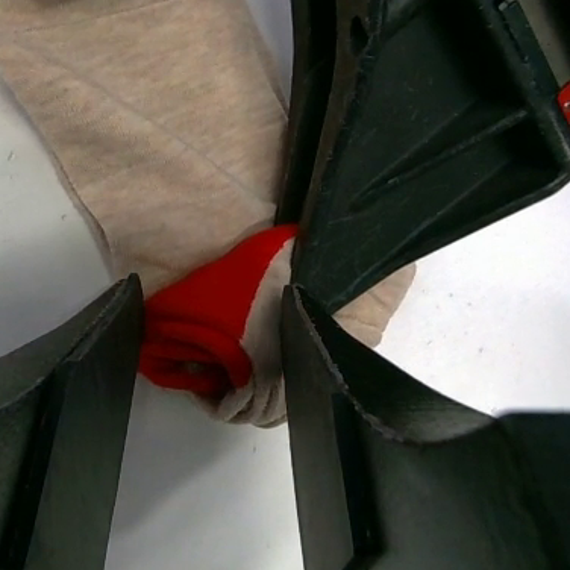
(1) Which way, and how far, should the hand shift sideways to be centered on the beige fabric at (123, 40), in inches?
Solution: That's 1.0 in to the left.
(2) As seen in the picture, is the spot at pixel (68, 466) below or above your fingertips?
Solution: In the picture, the spot at pixel (68, 466) is below the fingertips.
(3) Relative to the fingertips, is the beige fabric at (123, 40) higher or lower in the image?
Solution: In the image, the beige fabric at (123, 40) appears higher than the fingertips.
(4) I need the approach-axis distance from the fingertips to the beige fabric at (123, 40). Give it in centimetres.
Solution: Looks like 6.1 cm.
